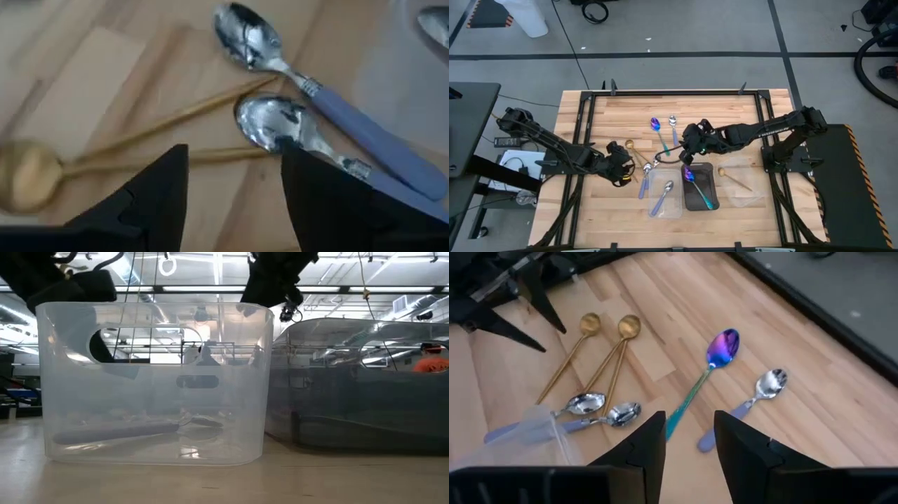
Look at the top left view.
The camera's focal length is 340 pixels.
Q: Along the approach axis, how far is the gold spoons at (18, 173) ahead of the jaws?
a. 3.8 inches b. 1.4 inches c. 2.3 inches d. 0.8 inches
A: c
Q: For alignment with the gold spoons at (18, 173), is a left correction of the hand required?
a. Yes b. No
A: a
